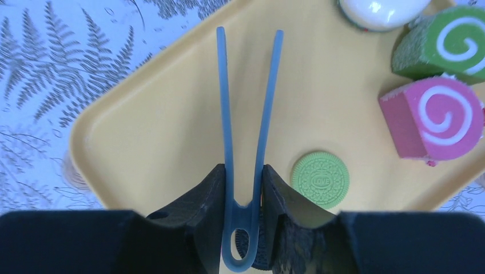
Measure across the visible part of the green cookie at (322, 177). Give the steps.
Actual size ≈ 4.3 cm
Edges: (298, 162), (346, 193)
Size in pixels = √((346 - 298)² + (193 - 162)²) = 57 px
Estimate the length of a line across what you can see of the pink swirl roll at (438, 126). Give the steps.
Actual size ≈ 5.7 cm
Edges: (421, 80), (451, 159)
Size in pixels = √((451 - 421)² + (159 - 80)²) = 85 px
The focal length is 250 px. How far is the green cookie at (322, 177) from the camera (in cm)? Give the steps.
Depth = focal length · actual size / size in pixels = 250 · 4.3 / 57 = 18.9 cm
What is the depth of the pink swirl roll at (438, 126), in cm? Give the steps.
Depth = focal length · actual size / size in pixels = 250 · 5.7 / 85 = 16.8 cm
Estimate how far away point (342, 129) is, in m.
0.197
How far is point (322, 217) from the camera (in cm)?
7.0
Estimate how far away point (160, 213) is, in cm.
7.6
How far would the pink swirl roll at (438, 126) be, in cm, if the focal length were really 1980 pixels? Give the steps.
Depth = focal length · actual size / size in pixels = 1980 · 5.7 / 85 = 132.8 cm
